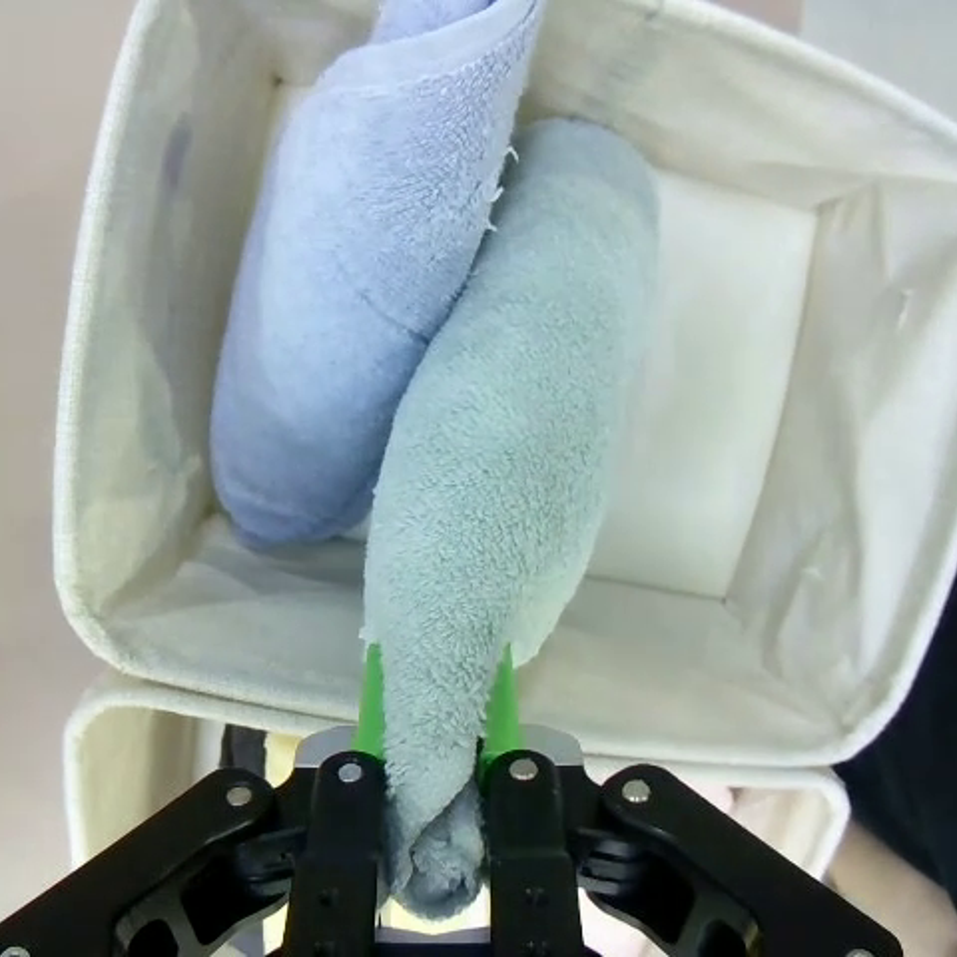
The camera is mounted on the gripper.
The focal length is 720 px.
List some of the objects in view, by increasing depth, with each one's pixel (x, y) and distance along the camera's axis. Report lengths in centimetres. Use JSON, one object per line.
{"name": "blue rolled towel", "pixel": [491, 497], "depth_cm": 14.5}
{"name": "blue rolled towel", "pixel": [377, 194], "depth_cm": 16.5}
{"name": "white fabric storage basket", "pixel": [130, 746], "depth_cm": 25.8}

